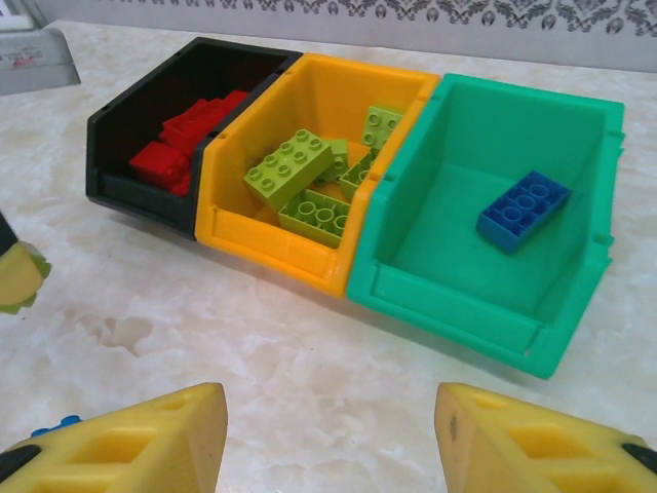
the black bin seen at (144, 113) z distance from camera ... 351 mm.
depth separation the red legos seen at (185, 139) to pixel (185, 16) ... 232 mm.
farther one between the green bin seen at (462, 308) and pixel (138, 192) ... Pixel (138, 192).
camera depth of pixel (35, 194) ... 392 mm.
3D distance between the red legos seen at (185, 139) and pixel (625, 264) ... 347 mm.
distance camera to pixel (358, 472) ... 216 mm.
